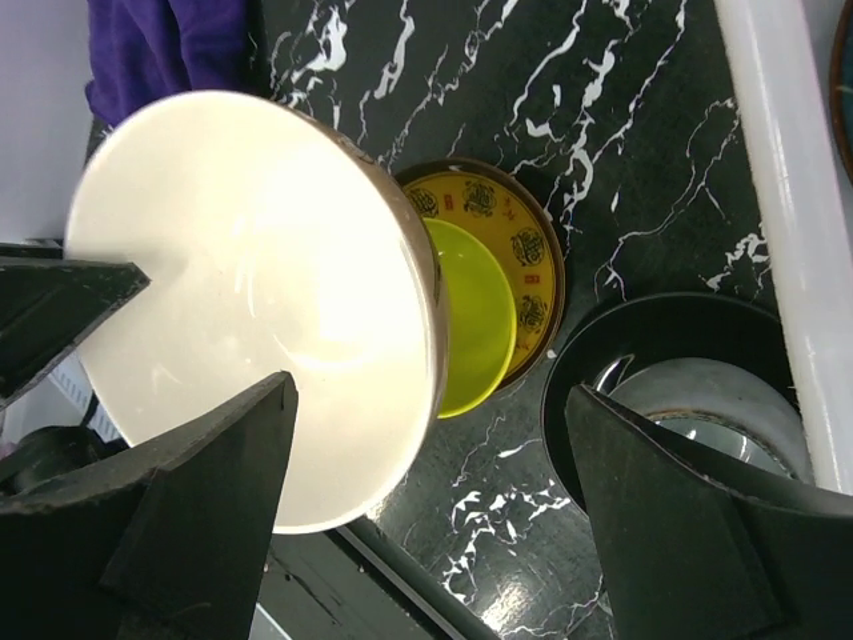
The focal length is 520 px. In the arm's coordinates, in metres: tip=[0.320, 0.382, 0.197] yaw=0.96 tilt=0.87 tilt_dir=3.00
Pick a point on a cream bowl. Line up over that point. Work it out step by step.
Cream bowl: at (253, 294)
Where the gripper would land: (574, 325)
Error right in the picture ≈ -0.137 m
Error up in the picture ≈ 0.021 m
Picture right, in the arm's axes = (cos(yaw), sin(yaw)) = (cos(0.96), sin(0.96)) = (0.574, 0.819)
Picture up, in the arm's axes = (-sin(yaw), cos(yaw)) = (-0.819, 0.574)
Move = error right * picture right + error up * picture up = -0.137 * (0.574, 0.819) + 0.021 * (-0.819, 0.574) = (-0.096, -0.100) m
Goal = tip + move = (0.320, 0.382) + (-0.096, -0.100) = (0.224, 0.282) m
Length of the move = sqrt((-0.096)^2 + (-0.100)^2) = 0.139 m
Lined up to begin with (within 0.02 m)? 0.139 >= 0.02, so no
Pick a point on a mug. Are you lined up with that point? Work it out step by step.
Mug: at (720, 400)
Where the gripper would land: (574, 325)
Error right in the picture ≈ 0.076 m
Error up in the picture ≈ -0.019 m
Picture right, in the arm's axes = (cos(yaw), sin(yaw)) = (cos(0.96), sin(0.96)) = (0.574, 0.819)
Picture up, in the arm's axes = (-sin(yaw), cos(yaw)) = (-0.819, 0.574)
Move = error right * picture right + error up * picture up = 0.076 * (0.574, 0.819) + (-0.019) * (-0.819, 0.574) = (0.059, 0.051) m
Goal = tip + move = (0.320, 0.382) + (0.059, 0.051) = (0.379, 0.433) m
Length of the move = sqrt(0.059^2 + 0.051^2) = 0.078 m
Lined up (within 0.02 m)? 0.078 >= 0.02, so no
